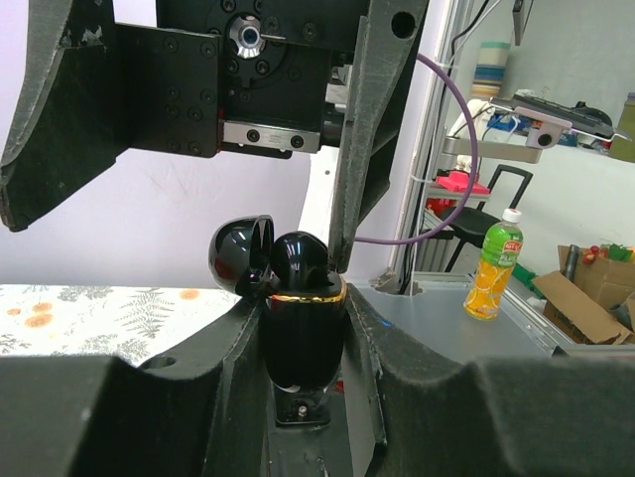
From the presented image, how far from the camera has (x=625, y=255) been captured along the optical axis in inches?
69.25

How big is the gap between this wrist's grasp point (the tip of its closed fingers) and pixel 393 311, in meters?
0.647

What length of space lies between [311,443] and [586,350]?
21.05 inches

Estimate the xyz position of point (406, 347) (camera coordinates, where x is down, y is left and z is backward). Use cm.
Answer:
(2.3, -2.1, -8.4)

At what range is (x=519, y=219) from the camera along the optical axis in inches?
27.44

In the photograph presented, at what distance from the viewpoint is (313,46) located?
0.153 meters

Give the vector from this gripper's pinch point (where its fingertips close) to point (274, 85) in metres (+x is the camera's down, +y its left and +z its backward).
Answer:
(-0.087, 0.014, -0.024)

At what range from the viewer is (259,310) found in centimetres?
11.2

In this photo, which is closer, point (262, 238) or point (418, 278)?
point (262, 238)

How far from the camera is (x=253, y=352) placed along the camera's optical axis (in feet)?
0.301

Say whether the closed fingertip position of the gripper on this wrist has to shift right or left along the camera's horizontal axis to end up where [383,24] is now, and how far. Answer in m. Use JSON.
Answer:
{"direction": "right", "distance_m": 0.025}

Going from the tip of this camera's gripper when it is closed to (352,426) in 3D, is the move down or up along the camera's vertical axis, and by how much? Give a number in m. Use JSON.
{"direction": "down", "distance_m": 0.026}

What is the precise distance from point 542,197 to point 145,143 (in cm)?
291.4

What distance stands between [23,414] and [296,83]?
165 mm

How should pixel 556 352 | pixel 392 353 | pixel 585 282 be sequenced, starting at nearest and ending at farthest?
pixel 392 353 < pixel 556 352 < pixel 585 282

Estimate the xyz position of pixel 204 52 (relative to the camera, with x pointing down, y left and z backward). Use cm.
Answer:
(-7.5, 4.1, -15.3)

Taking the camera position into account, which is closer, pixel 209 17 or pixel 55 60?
pixel 55 60

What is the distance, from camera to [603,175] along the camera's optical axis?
222.1 centimetres

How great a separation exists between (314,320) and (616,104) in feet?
10.030

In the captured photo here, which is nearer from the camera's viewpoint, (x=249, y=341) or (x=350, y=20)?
(x=249, y=341)

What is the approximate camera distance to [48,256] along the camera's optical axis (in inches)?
28.99

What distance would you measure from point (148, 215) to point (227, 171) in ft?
0.567

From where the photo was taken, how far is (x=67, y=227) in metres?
0.720

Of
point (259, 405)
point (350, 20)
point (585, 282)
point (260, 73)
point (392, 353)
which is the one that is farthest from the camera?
point (585, 282)

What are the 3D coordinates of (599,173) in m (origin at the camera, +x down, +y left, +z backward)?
(-0.401, -1.695, -2.245)

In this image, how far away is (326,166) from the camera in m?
0.521

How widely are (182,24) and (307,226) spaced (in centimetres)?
35.9
